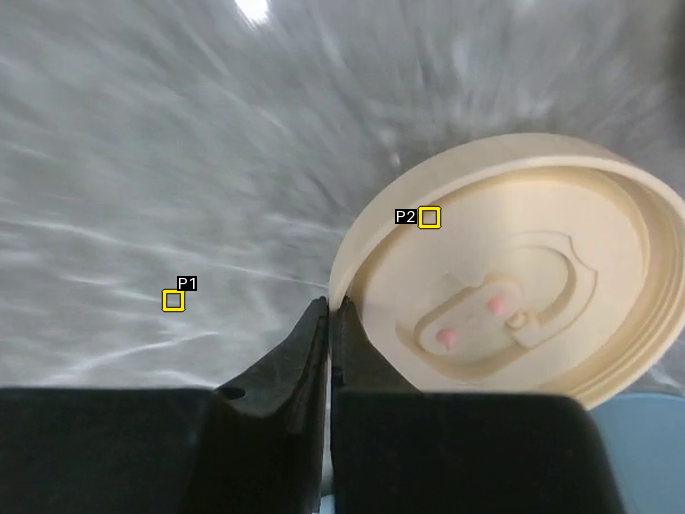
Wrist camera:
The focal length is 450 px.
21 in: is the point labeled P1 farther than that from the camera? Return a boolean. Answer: false
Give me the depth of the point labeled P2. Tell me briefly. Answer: The point labeled P2 sits about 5.0 in away.
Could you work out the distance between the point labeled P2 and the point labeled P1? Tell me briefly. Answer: Best guess: 5.9 in.
